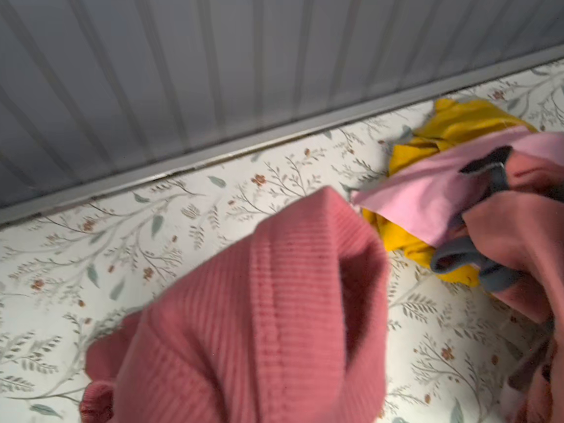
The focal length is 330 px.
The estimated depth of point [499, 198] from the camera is 31.5 centimeters.
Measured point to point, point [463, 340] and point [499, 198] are 15.9 centimeters apart.
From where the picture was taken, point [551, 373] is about 28.7 centimeters away.
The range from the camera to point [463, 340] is 38.3 centimeters.
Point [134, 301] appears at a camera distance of 37.5 centimeters.
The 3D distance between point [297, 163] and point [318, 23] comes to 15.6 centimeters.
